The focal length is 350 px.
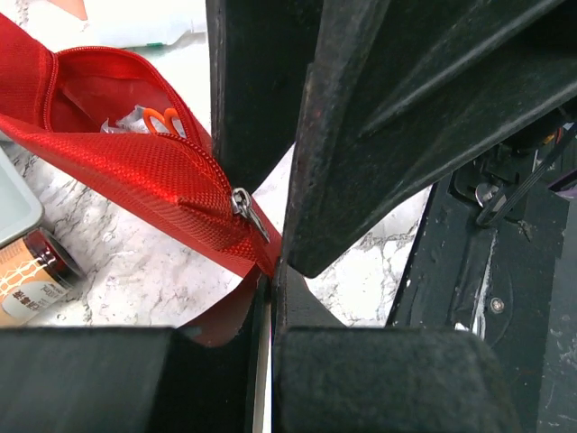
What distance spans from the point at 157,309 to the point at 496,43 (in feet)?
0.796

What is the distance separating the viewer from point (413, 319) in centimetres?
27.3

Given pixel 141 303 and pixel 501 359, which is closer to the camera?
pixel 141 303

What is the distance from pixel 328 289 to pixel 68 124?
0.642 ft

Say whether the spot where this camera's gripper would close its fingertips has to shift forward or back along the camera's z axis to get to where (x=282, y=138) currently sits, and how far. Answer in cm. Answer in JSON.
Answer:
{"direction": "back", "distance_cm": 3.4}

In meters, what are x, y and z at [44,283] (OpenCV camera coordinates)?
(-0.145, 0.037, 0.205)

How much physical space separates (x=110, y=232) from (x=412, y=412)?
0.272 meters

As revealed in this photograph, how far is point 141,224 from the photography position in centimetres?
26.5

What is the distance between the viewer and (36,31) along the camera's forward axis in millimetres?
315

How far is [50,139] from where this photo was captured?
0.097 m

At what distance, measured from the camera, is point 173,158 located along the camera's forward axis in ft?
0.323

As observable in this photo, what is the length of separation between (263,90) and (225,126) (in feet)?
0.050

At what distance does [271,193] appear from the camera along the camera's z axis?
292 millimetres

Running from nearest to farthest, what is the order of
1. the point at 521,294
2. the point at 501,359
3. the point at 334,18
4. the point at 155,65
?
the point at 334,18 < the point at 501,359 < the point at 521,294 < the point at 155,65

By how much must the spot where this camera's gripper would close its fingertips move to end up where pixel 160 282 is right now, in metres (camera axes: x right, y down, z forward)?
(-0.087, 0.025, 0.103)

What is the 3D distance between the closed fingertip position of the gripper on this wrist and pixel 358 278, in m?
0.144

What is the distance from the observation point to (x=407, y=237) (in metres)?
0.298

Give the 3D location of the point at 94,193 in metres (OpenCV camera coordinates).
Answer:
(-0.151, -0.021, 0.268)

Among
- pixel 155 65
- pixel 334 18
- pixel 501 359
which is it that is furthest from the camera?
pixel 155 65

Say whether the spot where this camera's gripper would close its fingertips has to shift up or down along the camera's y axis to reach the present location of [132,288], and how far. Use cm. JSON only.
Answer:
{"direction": "down", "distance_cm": 2.9}

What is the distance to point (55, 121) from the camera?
153 millimetres

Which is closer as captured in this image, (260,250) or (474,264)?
(260,250)

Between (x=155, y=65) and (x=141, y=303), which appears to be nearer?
(x=141, y=303)

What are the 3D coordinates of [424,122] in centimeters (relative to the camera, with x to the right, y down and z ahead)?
(2.9, -2.1, 7.6)

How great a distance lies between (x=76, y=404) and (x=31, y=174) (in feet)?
0.989

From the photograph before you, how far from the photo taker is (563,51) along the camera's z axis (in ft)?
0.240

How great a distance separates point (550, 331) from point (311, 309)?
0.293 metres
